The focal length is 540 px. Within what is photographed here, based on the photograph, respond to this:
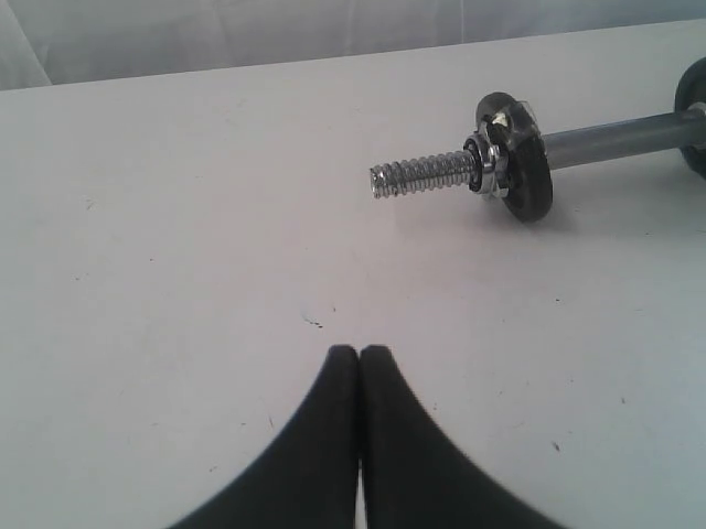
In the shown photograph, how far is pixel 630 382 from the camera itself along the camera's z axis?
0.276 m

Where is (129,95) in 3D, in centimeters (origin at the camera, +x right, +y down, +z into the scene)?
(-26.6, -17.4, 65.7)

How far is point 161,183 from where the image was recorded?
0.483m

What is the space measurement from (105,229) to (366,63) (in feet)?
1.239

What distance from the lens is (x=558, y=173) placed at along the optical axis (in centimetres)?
43.6

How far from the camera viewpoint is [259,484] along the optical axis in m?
0.068

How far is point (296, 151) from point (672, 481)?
1.247 feet

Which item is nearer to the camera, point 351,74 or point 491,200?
point 491,200

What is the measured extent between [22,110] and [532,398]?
654 mm

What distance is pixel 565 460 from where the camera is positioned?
24.6cm

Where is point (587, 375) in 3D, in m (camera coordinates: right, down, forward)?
(0.122, 0.070, 0.282)

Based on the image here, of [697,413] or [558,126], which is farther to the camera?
[558,126]

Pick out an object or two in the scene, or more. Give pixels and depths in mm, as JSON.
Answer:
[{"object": "chrome nut", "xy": [491, 165], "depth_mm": 354}]

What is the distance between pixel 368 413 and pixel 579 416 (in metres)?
0.213

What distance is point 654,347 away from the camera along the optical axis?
0.960 ft

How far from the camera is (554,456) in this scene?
24.8 cm

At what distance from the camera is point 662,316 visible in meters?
0.310

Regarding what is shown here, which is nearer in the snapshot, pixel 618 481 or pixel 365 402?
pixel 365 402
